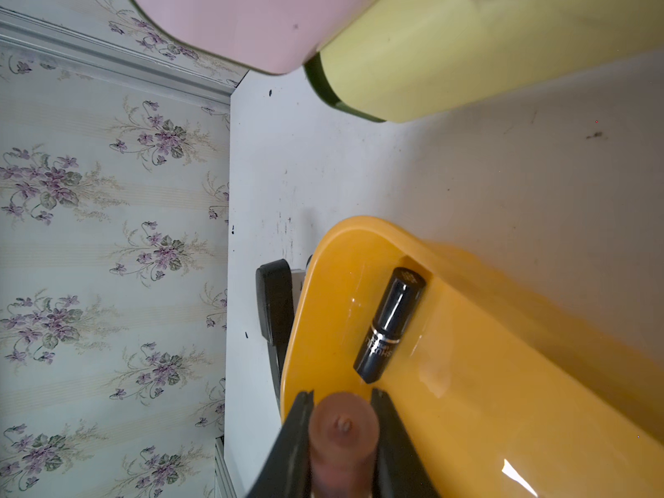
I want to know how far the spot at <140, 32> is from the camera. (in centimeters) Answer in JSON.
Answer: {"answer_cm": 44}
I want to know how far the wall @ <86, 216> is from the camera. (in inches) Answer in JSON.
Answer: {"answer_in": 20}
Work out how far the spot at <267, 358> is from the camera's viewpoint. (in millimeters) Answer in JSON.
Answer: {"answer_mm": 390}
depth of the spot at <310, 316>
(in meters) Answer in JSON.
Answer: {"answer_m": 0.17}
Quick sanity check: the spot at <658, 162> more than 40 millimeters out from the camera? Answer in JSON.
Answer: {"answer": true}
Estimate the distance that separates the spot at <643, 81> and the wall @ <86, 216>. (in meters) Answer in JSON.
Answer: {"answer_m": 0.69}
